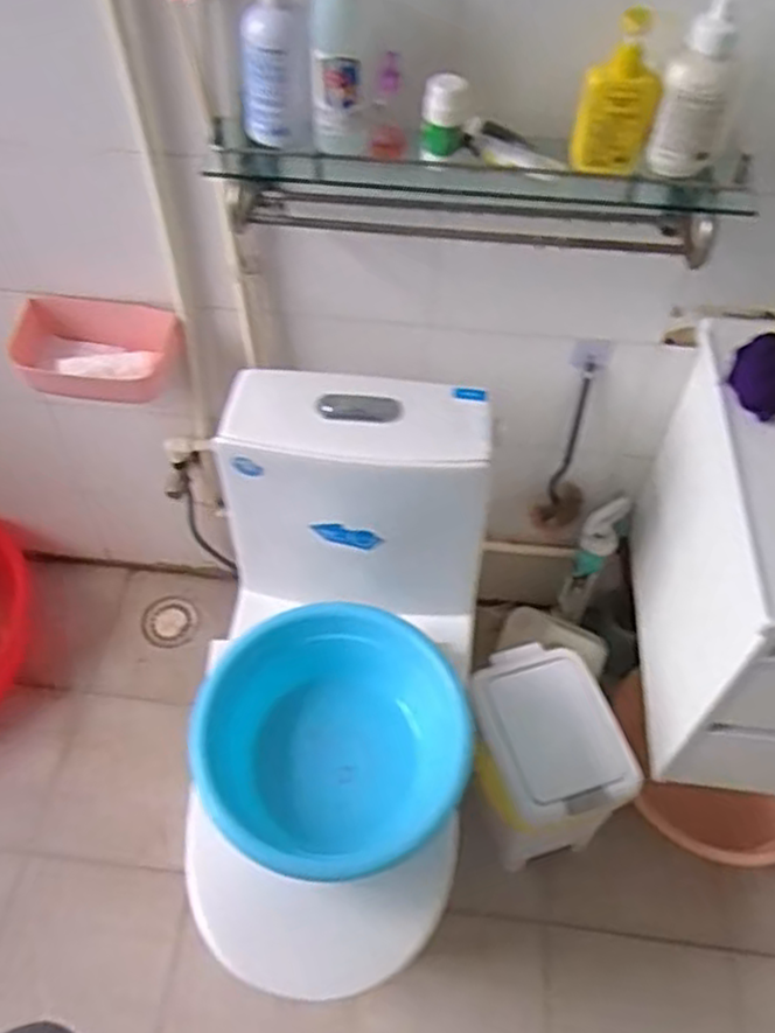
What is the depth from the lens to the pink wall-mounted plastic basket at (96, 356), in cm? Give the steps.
Opposite edges: (8, 339), (178, 357)
Physical size across the line of sight: about 25.7 cm
Apparent size = sqrt((178 - 8)^2 + (357 - 339)^2) = 171 px
Focal length: about 840 px
Depth = focal length * physical size / apparent size = 840 * 25.7 / 171 = 126.2 cm
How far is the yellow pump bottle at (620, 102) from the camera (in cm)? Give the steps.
Opposite edges: (645, 7), (595, 176)
Physical size across the line of sight: about 18.2 cm
Apparent size = sqrt((645 - 595)^2 + (176 - 7)^2) = 176 px
Depth = focal length * physical size / apparent size = 840 * 18.2 / 176 = 86.9 cm
